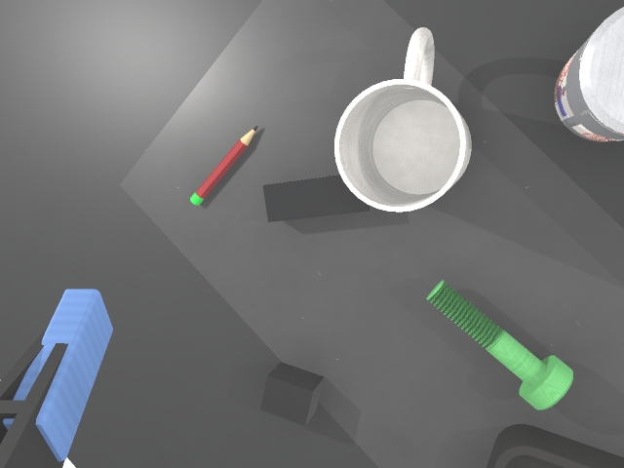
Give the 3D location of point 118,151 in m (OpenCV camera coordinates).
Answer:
(-0.174, -0.074, 0.499)

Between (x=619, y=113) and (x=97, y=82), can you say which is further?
(x=97, y=82)

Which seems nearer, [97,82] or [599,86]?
[599,86]

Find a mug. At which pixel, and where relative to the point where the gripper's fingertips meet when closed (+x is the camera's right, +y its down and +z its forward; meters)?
(403, 137), offset (0.058, -0.087, 0.313)

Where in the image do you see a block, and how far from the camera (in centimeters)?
[311,199], 42.5 centimeters

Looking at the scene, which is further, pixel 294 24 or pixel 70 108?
pixel 70 108

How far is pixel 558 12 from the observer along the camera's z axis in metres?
0.378

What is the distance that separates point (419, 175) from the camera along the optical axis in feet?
1.368

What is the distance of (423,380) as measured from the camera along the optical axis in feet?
1.453

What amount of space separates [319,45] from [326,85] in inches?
1.22

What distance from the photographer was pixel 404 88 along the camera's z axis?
13.12 inches

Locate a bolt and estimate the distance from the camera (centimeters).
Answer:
(533,371), 38.8 centimeters

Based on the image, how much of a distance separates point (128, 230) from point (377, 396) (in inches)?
10.49

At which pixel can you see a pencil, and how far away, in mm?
(222, 168), 460 mm

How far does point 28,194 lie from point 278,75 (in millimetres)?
279

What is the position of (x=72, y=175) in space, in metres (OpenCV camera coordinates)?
(-0.224, -0.055, 0.518)

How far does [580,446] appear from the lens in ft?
1.337

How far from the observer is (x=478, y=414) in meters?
0.433

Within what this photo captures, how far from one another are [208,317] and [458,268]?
8.76 inches

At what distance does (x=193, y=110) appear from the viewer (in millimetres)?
471

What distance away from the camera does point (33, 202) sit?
21.11 inches
